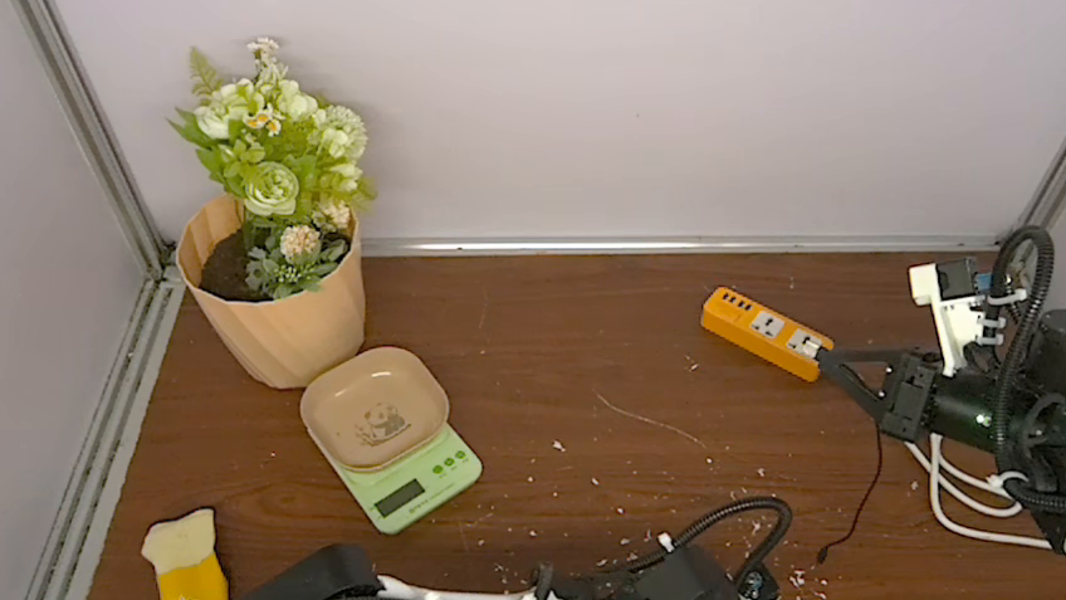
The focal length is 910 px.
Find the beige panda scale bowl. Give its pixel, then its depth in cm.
(375, 405), 102.9 cm
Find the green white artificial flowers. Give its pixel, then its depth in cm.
(293, 164), 94.0 cm
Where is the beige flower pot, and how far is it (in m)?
(317, 336), 0.992 m
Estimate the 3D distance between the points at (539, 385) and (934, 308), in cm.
49.5
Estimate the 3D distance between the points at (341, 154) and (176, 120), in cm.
17.2
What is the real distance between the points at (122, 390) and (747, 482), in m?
0.767
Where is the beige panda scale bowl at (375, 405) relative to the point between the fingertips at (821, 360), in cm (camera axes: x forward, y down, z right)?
23.5, 5.9, -43.0
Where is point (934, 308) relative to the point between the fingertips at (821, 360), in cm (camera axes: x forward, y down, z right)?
-7.3, -4.3, 6.6
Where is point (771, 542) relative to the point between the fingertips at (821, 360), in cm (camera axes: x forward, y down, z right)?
-6.0, 14.5, -5.9
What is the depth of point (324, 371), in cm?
102.9
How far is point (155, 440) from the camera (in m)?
1.063
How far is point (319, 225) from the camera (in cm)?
102.4
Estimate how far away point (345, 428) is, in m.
1.012
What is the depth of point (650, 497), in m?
0.996
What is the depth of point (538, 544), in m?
0.965
